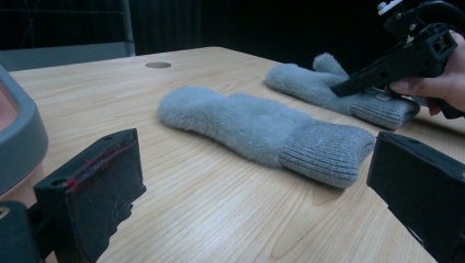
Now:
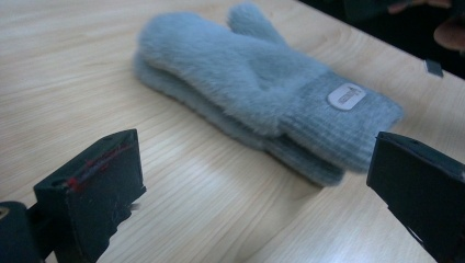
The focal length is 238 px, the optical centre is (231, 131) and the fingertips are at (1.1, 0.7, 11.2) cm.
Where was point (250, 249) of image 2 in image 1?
[283, 248]
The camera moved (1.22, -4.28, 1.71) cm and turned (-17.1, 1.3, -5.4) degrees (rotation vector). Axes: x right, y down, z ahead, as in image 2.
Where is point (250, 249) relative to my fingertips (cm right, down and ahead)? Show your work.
In image 1: (283, 248)
Lens distortion: small
Without the rotation = (283, 248) rotated by (17.1, -1.3, 5.4) degrees = (266, 172)
Parallax in y = 172 - 249 = -77 px
Pixels from centre = 172 - 131 = 41 px
Depth = (focal length * move down - pixels from centre * move ahead) / parallax = (238 * (-4.28) - 41 * 1.71) / (-77) = (-1018.64 - 70.11) / (-77) = -1088.75 / (-77) = 14.1 cm
Right of the camera = (x - centre x) * depth / focal length = (250 - 231) * 14.1 / 238 = 1.1 cm
Down from the camera = (y - centre y) * depth / focal length = (249 - 131) * 14.1 / 238 = 7.0 cm
From the fingertips = (right, down, depth) - fingertips = (1.1, 7.0, 14.1) - (1.1, 0.7, 11.2) = (0.0, 6.3, 2.9) cm
Between the fingers? no
